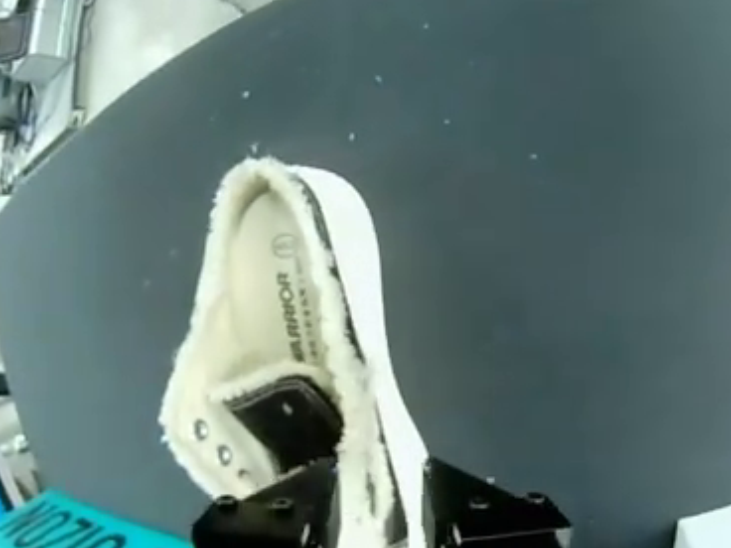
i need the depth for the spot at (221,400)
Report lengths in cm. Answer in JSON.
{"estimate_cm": 17.0}

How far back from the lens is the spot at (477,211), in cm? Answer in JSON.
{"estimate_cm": 20.3}

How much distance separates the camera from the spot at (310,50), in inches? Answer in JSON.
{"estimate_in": 8.9}

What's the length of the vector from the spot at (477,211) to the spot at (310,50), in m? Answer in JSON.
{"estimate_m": 0.138}

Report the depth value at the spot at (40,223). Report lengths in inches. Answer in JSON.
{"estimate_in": 14.0}

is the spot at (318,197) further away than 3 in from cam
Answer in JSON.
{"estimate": true}

